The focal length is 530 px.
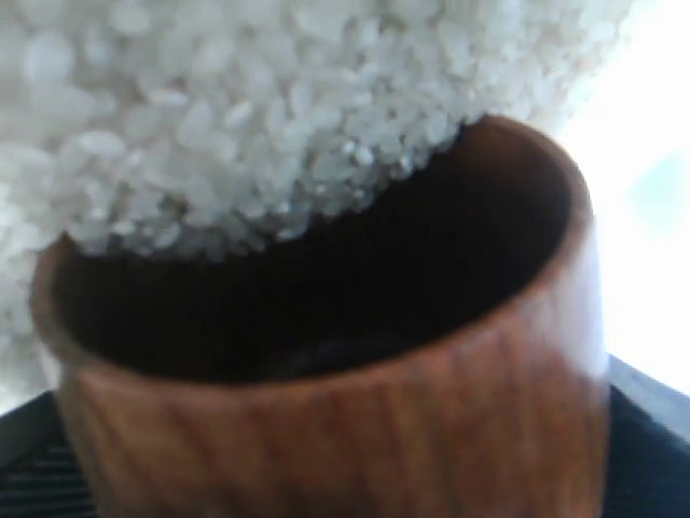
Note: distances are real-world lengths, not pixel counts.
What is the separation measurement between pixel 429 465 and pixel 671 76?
20.4 cm

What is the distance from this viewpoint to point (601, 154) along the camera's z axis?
9.21 inches

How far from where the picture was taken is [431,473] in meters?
0.061

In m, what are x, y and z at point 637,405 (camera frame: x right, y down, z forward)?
(0.042, 0.024, 0.077)

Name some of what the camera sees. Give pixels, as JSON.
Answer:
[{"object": "wooden cup", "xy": [356, 432]}]

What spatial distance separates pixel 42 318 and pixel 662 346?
0.579 m

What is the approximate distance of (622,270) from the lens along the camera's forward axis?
1.787 ft

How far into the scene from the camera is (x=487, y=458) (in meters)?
0.063

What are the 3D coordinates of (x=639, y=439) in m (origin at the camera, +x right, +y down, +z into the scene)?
(0.042, 0.029, 0.076)

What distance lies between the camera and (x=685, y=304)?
51.7 centimetres

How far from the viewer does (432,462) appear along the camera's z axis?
61 mm

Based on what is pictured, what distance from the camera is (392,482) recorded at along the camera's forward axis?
61 millimetres

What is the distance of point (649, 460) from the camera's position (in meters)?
0.075
